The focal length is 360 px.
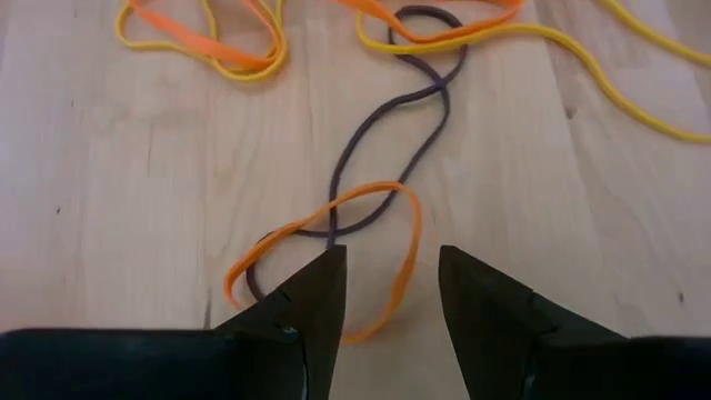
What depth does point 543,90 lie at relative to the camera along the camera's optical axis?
0.436ft

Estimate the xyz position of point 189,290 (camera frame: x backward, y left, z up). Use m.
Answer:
(-0.128, 0.060, -0.031)

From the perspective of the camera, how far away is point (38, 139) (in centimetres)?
15.2

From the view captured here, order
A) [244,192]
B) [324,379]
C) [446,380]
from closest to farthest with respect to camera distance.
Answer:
[324,379] < [446,380] < [244,192]

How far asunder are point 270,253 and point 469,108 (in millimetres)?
91

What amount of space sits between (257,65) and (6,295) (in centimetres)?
13.0

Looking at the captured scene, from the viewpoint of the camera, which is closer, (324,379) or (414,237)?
(324,379)

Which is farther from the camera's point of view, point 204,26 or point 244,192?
point 204,26

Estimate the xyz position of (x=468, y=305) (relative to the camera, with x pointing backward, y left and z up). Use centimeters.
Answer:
(-8.3, -2.5, -2.3)

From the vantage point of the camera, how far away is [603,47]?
0.443ft

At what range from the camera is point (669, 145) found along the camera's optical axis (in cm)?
12.3

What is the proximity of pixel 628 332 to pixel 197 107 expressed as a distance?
17.4cm

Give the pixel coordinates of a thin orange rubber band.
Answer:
[302,223]

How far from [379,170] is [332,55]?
0.054 m

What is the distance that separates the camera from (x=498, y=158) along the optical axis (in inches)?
5.04

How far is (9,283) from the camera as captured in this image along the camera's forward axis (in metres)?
0.136

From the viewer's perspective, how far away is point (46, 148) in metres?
0.151

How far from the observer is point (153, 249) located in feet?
0.438
